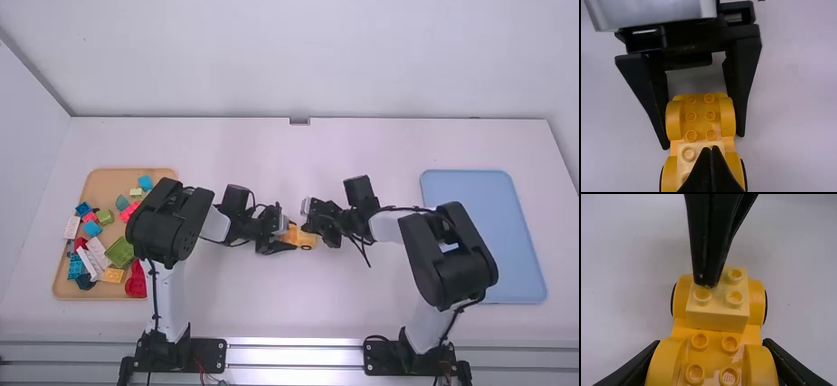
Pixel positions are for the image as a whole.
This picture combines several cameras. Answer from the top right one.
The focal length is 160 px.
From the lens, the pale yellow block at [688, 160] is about 10 cm away.
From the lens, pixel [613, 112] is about 16 cm away.
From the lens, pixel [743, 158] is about 13 cm away.
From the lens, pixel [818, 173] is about 13 cm away.
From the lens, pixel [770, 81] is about 17 cm away.
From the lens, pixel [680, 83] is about 17 cm away.
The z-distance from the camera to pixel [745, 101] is 12 cm.
